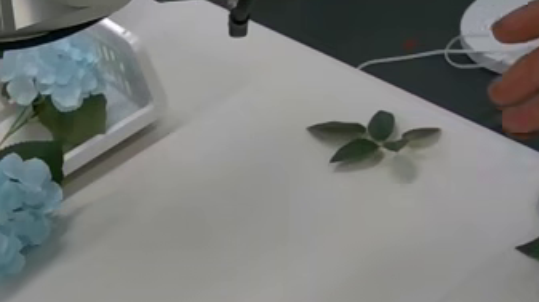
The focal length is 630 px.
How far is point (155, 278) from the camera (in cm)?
67.1
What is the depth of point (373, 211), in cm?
64.4
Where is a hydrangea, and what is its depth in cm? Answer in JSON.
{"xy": [66, 72], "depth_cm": 78.1}
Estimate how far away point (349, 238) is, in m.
0.630
